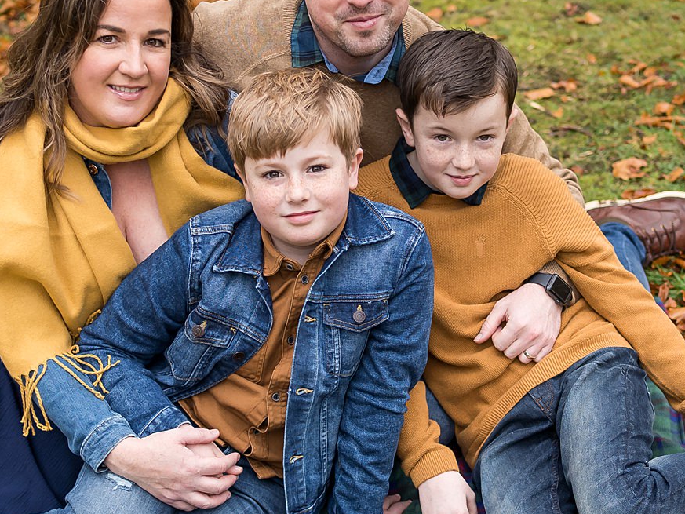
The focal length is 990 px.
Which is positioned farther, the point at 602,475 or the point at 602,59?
the point at 602,59

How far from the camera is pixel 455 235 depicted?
3503 millimetres

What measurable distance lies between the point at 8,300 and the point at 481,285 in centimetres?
161

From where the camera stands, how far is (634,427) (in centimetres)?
318

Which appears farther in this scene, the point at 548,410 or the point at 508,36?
the point at 508,36

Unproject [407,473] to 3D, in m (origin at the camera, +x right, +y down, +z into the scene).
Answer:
(0.22, 0.74, 3.36)

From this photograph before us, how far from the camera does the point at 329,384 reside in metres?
3.17

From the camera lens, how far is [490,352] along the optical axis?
343 cm

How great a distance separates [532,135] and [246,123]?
1.42m

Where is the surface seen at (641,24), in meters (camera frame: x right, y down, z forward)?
(2.02, -1.57, 6.87)

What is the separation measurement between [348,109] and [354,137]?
9 cm

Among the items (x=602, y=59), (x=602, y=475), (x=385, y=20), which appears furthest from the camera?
(x=602, y=59)

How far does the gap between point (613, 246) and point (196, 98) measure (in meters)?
1.75

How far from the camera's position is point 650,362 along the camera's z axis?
3.40 meters

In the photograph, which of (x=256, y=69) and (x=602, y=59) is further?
(x=602, y=59)

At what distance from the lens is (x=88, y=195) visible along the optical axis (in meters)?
3.38

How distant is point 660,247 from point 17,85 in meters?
2.95

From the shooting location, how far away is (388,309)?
3.19 meters

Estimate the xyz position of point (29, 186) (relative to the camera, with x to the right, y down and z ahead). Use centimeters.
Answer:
(-103, -23, 323)

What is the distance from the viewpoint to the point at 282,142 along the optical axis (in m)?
2.94

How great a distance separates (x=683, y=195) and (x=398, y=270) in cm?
218

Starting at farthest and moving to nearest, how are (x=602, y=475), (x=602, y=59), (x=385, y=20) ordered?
(x=602, y=59), (x=385, y=20), (x=602, y=475)

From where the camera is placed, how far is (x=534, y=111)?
19.8 ft
